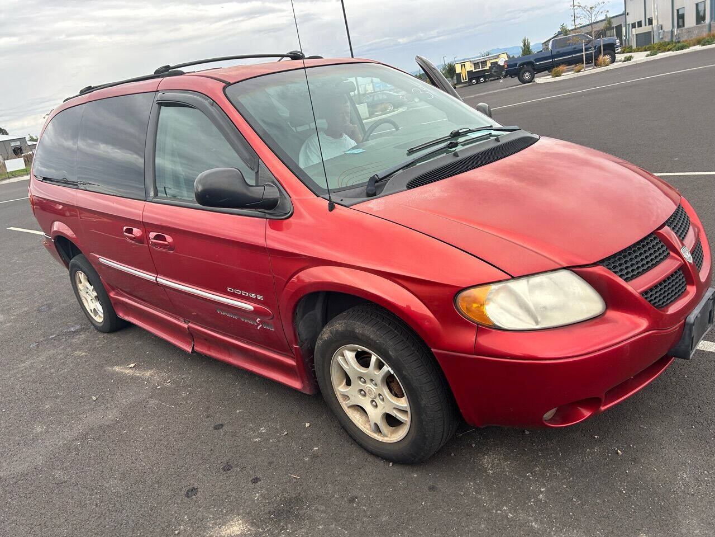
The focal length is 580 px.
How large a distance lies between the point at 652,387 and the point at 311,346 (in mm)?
1719

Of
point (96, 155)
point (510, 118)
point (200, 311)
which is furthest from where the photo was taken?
point (510, 118)

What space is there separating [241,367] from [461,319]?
1643mm

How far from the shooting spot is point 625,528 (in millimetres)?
2135

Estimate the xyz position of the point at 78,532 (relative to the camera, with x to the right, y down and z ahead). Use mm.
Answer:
(-1254, 1183, 2615)

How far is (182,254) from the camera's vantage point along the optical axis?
10.6 ft

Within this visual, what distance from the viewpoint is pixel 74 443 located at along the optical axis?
3.35 m

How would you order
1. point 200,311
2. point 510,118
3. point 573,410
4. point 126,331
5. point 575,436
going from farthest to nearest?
point 510,118 → point 126,331 → point 200,311 → point 575,436 → point 573,410

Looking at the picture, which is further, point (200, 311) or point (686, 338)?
point (200, 311)

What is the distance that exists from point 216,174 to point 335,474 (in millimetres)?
1474

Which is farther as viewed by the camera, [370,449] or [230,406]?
[230,406]

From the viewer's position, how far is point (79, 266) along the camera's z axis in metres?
4.64

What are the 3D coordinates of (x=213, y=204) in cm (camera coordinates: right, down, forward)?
(-64, -29, 260)

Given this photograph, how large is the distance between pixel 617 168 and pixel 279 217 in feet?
5.57

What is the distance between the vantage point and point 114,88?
13.1 feet

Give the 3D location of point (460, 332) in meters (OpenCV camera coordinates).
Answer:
(0.39, 0.24, 2.19)

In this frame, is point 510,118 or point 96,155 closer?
point 96,155

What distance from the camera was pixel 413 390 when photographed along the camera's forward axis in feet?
7.82

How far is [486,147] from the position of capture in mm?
3064

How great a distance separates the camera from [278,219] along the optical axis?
2715 millimetres

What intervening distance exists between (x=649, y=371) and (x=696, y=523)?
1.87 feet

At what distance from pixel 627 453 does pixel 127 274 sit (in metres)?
3.16

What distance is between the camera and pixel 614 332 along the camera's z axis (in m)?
2.12
